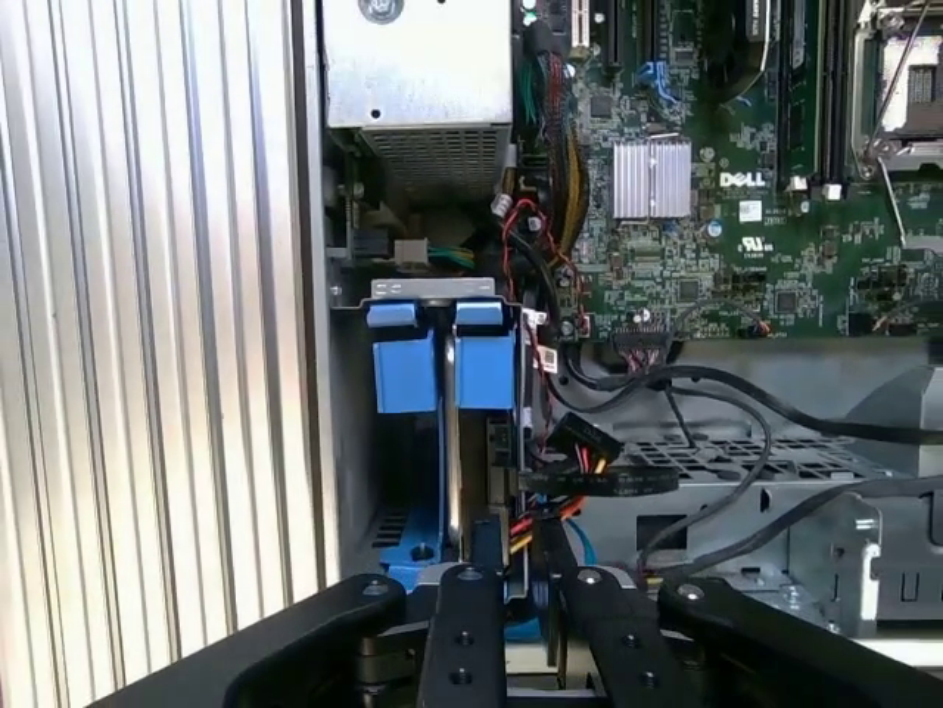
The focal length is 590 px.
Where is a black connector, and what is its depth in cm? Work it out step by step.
Position in the image: (575, 431)
Edges: (556, 427), (616, 458)
Size in pixels = √((616 - 556)² + (458 - 427)²) = 68 px
Real size ≈ 2.4 cm
Distance = focal length × real size / size in pixels = 590 × 2.4 / 68 = 20.8 cm
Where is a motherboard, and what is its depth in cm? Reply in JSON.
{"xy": [797, 229], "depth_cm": 34.2}
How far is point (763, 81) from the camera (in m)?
0.332
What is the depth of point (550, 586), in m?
0.116
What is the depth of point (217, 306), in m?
0.367
